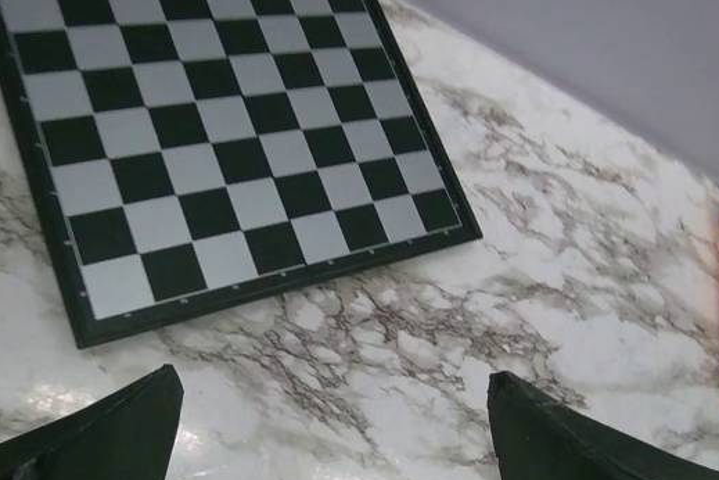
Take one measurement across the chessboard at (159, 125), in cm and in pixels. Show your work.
True span ≈ 31.5 cm
Endpoints: (24, 163), (402, 58)
Span in the image = sqrt((402 - 24)^2 + (163 - 58)^2) = 392 px
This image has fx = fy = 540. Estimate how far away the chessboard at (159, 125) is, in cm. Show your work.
Distance from the camera = focal length * true span / span in the image = 540 * 31.5 / 392 = 43.4 cm
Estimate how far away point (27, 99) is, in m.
0.359
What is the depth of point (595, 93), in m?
0.580
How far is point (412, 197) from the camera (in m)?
0.442
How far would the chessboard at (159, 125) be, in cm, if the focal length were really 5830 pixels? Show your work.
Distance from the camera = focal length * true span / span in the image = 5830 * 31.5 / 392 = 468.5 cm
